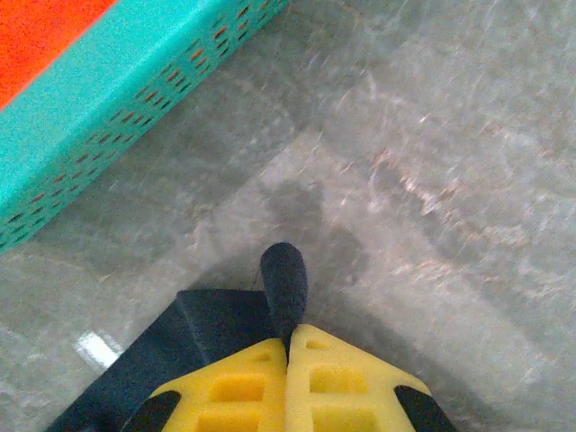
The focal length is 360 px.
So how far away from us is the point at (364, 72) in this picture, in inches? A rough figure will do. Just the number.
6

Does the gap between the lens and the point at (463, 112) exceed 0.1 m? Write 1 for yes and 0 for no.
1

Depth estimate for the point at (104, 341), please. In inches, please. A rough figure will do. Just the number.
7

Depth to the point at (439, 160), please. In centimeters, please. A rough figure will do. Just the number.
16

